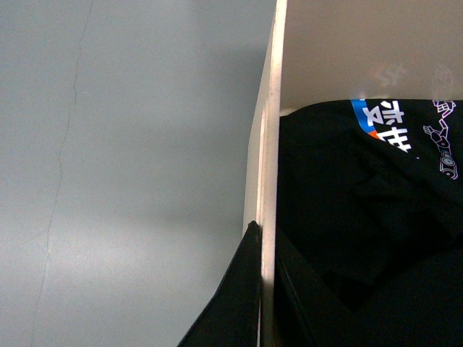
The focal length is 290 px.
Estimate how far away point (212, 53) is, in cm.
32.9
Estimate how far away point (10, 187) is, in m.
0.293
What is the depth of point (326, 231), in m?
0.245
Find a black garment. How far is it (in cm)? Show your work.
Position in the image: (370, 210)
Endpoints: (370, 100), (370, 327)
Span in pixels = 327 - 100 = 227 px
Physical span ≈ 19.6 cm
Distance from the camera = focal length · physical span / span in pixels = 290 · 19.6 / 227 = 25.0 cm
